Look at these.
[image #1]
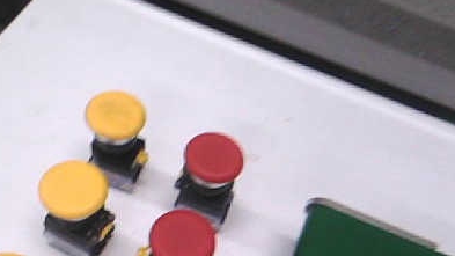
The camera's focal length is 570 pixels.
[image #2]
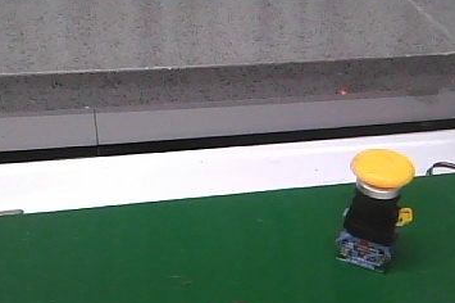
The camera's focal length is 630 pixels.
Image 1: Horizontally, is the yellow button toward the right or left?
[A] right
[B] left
B
